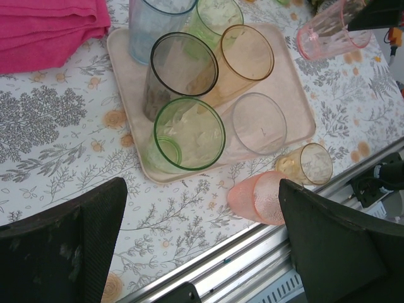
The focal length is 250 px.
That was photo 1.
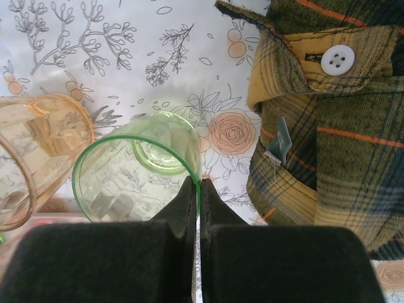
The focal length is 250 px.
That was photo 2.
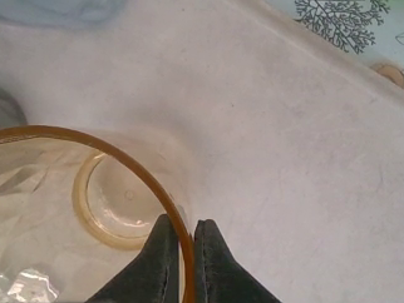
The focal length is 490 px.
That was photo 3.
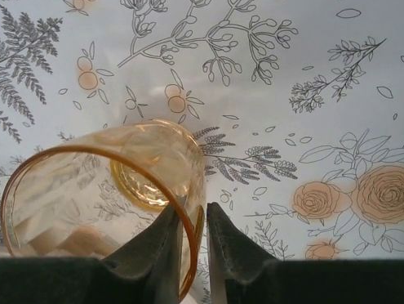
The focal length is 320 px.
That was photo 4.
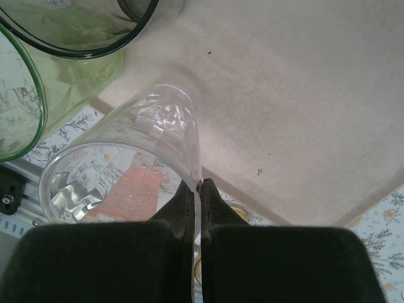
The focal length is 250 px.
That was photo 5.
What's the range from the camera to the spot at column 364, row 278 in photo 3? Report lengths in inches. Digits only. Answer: 11.1
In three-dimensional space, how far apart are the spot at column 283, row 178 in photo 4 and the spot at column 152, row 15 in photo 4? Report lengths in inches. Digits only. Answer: 4.8
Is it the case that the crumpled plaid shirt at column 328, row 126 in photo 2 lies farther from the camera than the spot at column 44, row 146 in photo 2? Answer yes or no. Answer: no
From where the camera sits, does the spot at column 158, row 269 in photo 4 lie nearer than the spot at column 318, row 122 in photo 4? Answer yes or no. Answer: yes
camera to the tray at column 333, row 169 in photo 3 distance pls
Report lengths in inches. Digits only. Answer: 10.8
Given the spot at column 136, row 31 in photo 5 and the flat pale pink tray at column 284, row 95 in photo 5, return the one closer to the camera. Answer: spot at column 136, row 31 in photo 5
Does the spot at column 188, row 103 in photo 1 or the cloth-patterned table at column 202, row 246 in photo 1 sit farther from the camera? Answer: cloth-patterned table at column 202, row 246 in photo 1
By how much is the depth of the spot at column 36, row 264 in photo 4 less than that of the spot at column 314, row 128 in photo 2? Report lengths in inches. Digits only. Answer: 3.5
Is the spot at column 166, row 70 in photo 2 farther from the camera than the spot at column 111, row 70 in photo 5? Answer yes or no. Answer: no
